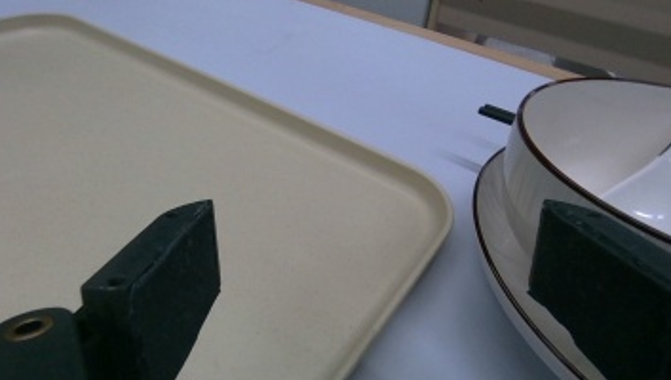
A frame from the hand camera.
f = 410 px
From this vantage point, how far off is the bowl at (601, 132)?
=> About 17.2 cm.
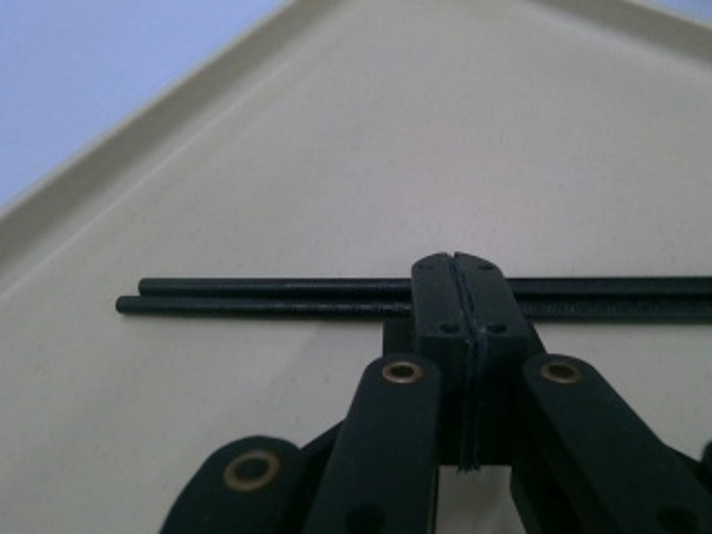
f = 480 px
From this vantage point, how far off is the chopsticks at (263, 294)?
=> About 11.8 cm.
